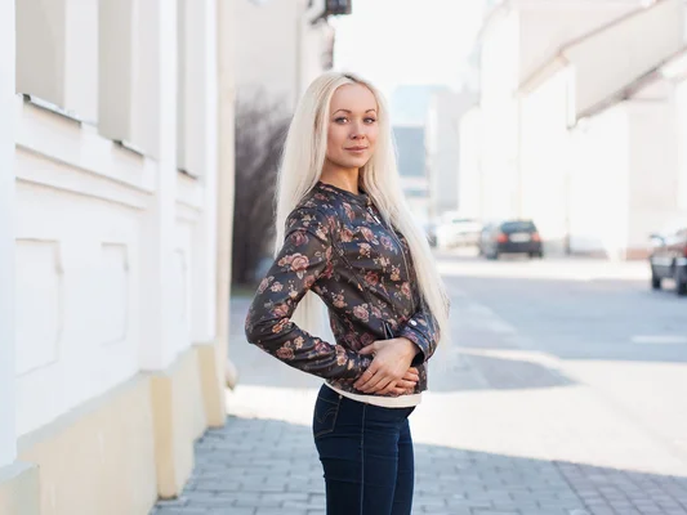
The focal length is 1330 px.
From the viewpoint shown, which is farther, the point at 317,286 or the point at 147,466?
the point at 147,466

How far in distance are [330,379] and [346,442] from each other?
17cm

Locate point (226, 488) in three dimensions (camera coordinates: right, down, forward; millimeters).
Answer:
(-585, 1154, 6611)

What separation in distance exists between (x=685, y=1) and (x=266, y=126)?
2996cm

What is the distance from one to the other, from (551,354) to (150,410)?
26.0ft

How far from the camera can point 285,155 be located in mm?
3292

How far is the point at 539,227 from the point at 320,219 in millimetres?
54921

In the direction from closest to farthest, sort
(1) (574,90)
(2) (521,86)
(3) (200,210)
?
(3) (200,210) → (1) (574,90) → (2) (521,86)

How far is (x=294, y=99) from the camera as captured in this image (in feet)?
104

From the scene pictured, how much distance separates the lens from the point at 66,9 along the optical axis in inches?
215

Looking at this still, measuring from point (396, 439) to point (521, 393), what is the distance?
296 inches

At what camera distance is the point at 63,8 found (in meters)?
5.42

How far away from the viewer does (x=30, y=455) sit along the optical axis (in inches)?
162

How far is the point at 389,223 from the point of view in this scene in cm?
328

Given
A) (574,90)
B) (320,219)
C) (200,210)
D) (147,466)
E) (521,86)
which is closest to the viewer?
(320,219)

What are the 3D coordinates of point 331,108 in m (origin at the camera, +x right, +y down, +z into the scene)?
(-0.03, -0.36, 3.22)

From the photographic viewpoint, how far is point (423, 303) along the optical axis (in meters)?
3.26

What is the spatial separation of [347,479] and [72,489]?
5.80 feet

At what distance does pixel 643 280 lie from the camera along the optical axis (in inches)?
1182

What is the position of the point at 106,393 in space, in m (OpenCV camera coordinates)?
(-1.01, 0.58, 5.63)

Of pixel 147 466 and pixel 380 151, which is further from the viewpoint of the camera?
pixel 147 466

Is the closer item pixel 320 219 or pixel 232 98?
pixel 320 219

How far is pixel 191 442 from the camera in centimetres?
719
